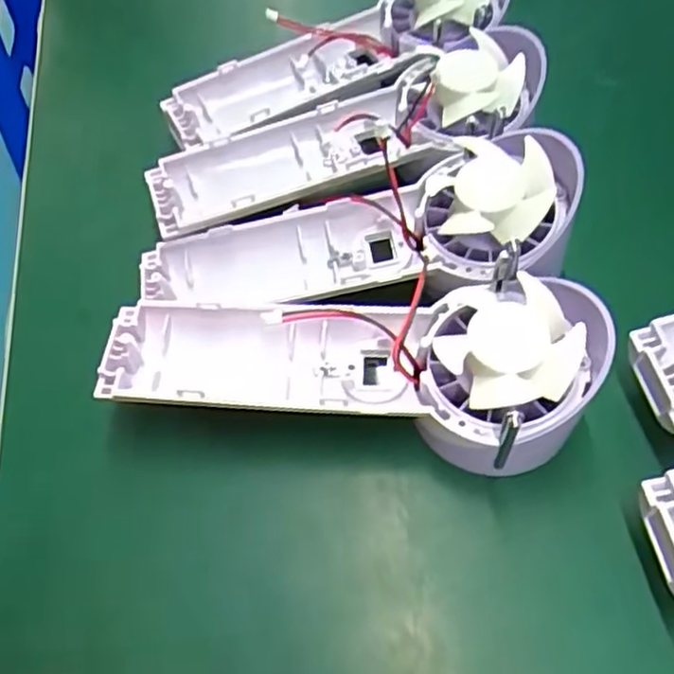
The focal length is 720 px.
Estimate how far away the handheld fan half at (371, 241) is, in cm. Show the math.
Edge pixels: (141, 288), (568, 205)
Real span ≈ 17.6 cm
Span in pixels = √((568 − 141)² + (288 − 205)²) = 435 px
Distance from the camera = focal length × real span / span in pixels = 720 × 17.6 / 435 = 29.1 cm
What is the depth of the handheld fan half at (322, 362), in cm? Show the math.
Edge pixels: (128, 307), (594, 399)
Real span ≈ 17.4 cm
Span in pixels = √((594 − 128)² + (399 − 307)²) = 475 px
Distance from the camera = focal length × real span / span in pixels = 720 × 17.4 / 475 = 26.4 cm
